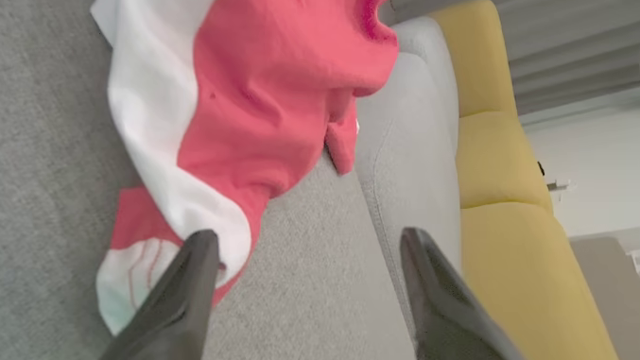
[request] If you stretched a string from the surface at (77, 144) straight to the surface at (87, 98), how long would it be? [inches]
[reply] 0.7 inches.
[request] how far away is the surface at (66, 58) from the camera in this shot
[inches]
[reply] 6.3 inches.
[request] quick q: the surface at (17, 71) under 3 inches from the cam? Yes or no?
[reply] No.
